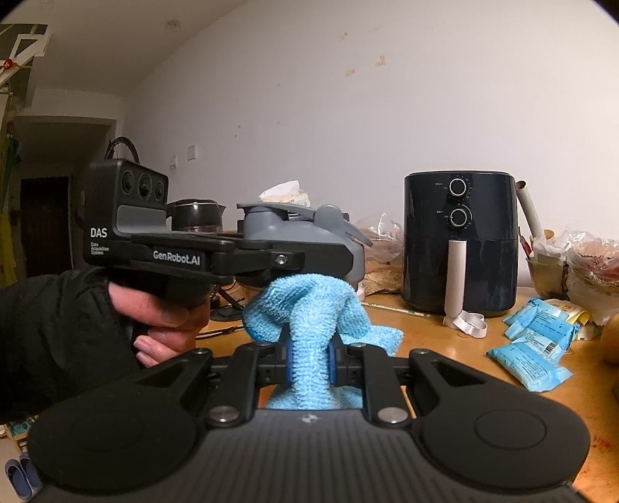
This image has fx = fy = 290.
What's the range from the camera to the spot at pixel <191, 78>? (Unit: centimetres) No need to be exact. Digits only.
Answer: 150
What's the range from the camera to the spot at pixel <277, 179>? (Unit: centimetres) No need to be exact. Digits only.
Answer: 124
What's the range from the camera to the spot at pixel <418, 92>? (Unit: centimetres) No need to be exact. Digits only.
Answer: 85
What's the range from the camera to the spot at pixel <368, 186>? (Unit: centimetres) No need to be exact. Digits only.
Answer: 102
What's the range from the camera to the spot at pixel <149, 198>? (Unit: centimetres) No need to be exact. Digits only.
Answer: 20
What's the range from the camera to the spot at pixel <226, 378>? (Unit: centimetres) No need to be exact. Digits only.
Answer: 7
